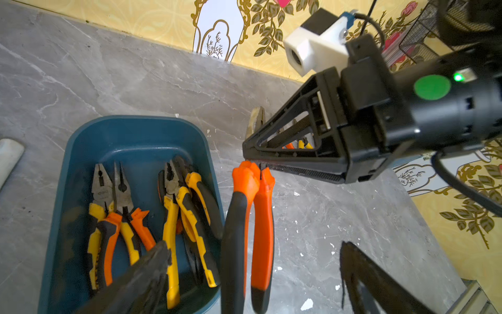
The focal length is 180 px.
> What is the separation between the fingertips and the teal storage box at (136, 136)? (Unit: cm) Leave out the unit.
26.6
